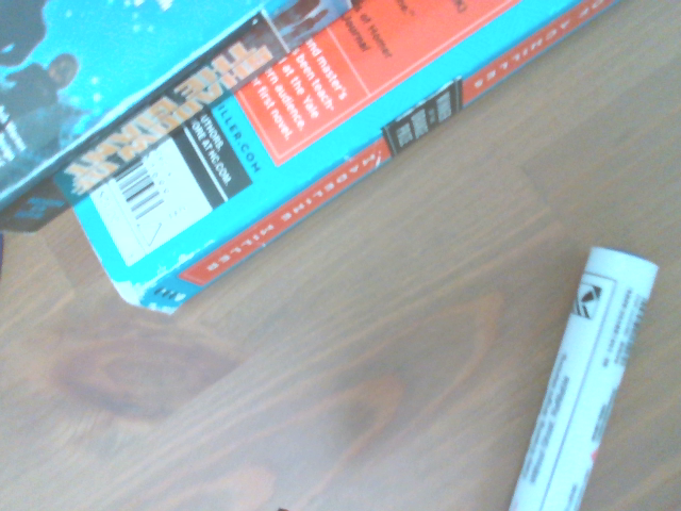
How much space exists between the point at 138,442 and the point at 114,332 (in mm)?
33

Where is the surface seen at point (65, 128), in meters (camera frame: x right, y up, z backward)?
(-0.059, 0.026, -0.140)

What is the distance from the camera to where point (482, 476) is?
18.1cm

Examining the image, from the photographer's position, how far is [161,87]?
0.142 metres

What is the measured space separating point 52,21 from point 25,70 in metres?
0.012

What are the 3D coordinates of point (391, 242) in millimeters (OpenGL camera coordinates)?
(14, 2, -189)

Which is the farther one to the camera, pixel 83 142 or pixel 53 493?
pixel 53 493

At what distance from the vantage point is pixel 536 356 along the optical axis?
0.182m

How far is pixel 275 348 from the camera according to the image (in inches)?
7.49

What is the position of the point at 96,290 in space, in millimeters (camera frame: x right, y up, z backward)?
(-75, -12, -197)

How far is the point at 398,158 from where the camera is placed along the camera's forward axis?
0.191m

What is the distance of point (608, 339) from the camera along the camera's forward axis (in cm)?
16.6

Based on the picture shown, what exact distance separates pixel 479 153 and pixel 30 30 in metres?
0.119

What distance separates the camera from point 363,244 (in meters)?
0.190

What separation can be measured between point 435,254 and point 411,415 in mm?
47

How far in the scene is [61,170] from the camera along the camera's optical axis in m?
0.146

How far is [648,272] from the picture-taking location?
0.165 meters

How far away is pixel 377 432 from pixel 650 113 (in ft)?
0.391

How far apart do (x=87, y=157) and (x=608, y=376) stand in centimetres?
13.8
